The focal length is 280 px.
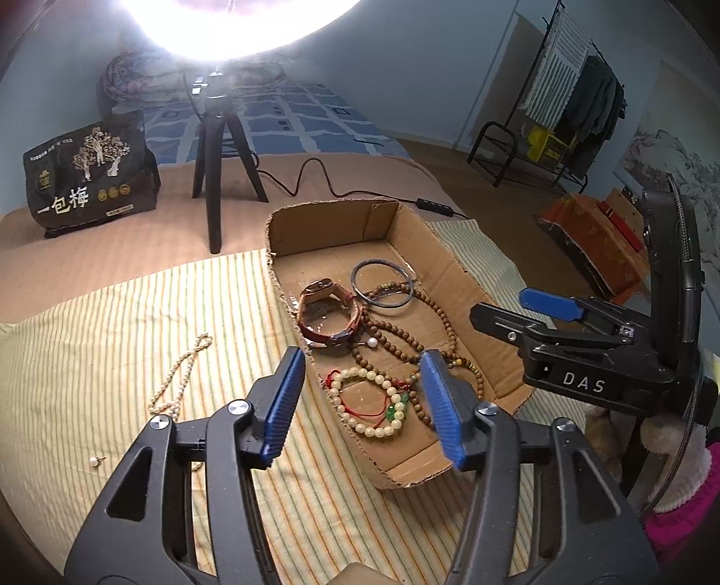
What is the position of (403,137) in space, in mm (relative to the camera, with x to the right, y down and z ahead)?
(297, -1018, 1719)

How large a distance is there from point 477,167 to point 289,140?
1.643 m

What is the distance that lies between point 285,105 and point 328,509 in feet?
3.313

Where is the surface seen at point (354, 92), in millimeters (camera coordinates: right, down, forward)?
(-39, -1135, 1364)

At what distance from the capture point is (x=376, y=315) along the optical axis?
11.04 inches

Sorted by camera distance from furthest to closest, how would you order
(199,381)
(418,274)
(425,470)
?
1. (418,274)
2. (199,381)
3. (425,470)

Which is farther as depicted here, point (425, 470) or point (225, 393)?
point (225, 393)

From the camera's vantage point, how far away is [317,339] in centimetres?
23.4

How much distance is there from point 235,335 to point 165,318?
0.077 meters

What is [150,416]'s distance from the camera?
6.22 inches

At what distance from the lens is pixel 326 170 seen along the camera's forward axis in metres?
0.468

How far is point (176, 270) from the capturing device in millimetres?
252

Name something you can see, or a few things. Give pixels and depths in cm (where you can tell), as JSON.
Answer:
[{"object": "shallow cardboard box", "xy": [287, 274], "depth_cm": 28.4}, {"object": "black tripod", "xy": [216, 149], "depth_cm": 24.4}, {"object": "pearl necklace", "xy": [180, 373]}, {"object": "red-strap watch", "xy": [330, 315], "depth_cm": 26.6}, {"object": "long brown bead string", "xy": [405, 337]}, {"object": "black snack bag", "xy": [90, 176]}]

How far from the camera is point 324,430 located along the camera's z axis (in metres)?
0.197

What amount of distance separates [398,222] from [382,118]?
5.194 feet

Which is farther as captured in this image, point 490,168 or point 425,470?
point 490,168

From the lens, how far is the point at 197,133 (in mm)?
517

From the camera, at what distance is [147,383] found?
0.174m
